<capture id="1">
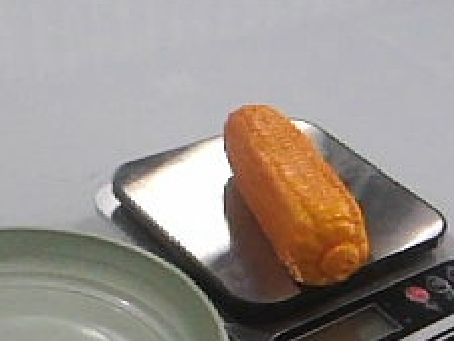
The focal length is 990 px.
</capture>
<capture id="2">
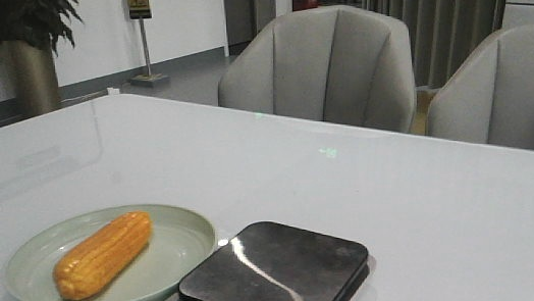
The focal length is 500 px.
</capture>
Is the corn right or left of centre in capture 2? left
